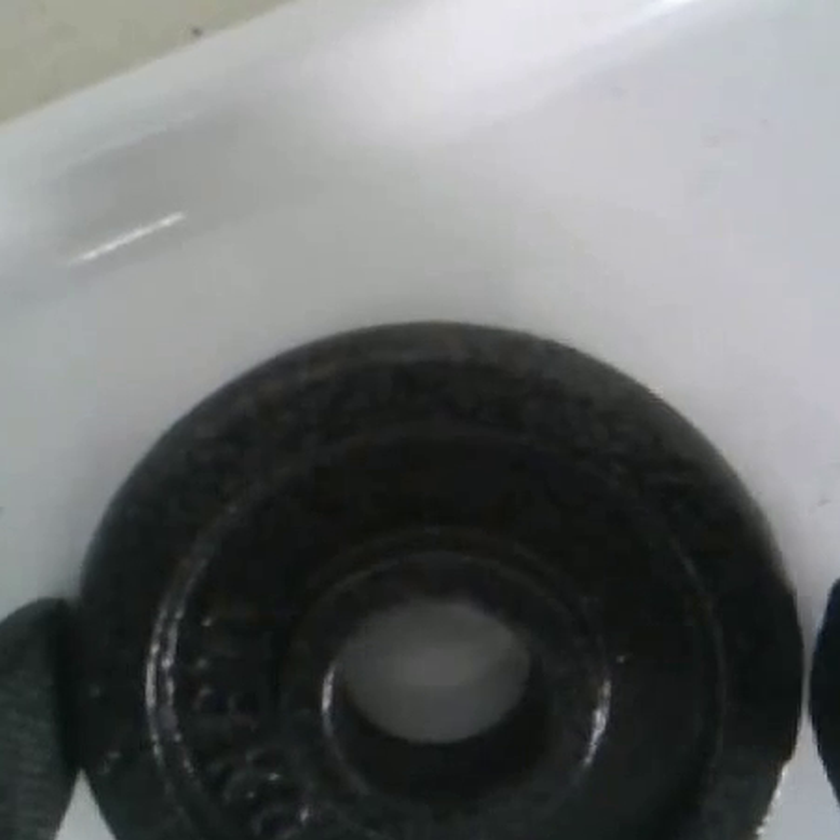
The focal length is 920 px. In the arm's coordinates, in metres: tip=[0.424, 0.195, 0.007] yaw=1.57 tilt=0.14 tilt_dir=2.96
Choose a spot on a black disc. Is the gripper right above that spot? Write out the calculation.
Black disc: pixel (382, 470)
Going straight down, the gripper lands at: (447, 652)
Error right in the image: about -0.009 m
Error up in the image: about 0.028 m
Image right, in the arm's axes = (cos(yaw), sin(yaw)) = (cos(1.57), sin(1.57)) = (0.001, 1.000)
Image up, in the arm's axes = (-sin(yaw), cos(yaw)) = (-1.000, 0.001)
Move = error right * image right + error up * image up = -0.009 * (0.001, 1.000) + 0.028 * (-1.000, 0.001) = (-0.028, -0.009) m
Goal = tip + move = (0.424, 0.195) + (-0.028, -0.009) = (0.396, 0.186) m
Distance to move = sqrt((-0.028)^2 + (-0.009)^2) = 0.029 m
Lined up (within 0.02 m)? 0.029 >= 0.02, so no
